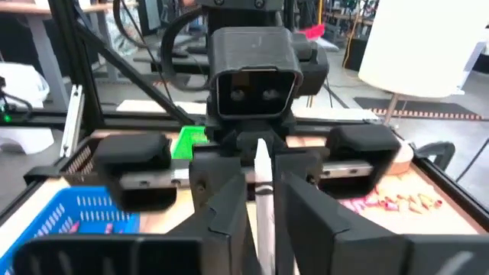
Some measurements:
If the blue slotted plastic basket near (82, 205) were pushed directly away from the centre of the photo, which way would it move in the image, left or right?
left

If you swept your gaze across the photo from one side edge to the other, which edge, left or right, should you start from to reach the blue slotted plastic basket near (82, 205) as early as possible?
left

